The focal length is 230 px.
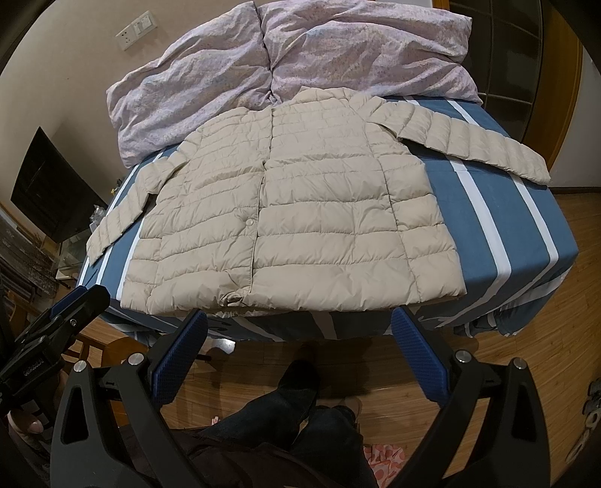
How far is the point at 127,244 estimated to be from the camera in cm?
42.5

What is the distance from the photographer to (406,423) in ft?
2.081

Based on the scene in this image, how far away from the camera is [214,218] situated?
0.325 metres

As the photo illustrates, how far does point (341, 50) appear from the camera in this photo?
0.407 metres

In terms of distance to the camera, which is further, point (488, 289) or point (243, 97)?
point (243, 97)

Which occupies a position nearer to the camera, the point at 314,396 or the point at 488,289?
the point at 488,289

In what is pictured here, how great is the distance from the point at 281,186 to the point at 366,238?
0.140 m

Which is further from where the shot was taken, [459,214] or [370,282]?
[459,214]

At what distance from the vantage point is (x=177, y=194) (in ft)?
1.352

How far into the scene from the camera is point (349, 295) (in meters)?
0.226

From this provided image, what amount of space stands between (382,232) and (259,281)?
6.15 inches

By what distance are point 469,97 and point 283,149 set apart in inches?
21.93

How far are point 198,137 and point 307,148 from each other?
0.337 meters

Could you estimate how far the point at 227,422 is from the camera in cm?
31.3

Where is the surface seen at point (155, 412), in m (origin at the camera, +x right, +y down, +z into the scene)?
(-0.043, 0.050, 0.045)

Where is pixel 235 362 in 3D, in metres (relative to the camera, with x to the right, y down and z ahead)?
(-0.301, 0.547, 0.944)

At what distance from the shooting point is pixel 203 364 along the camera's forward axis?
965 mm
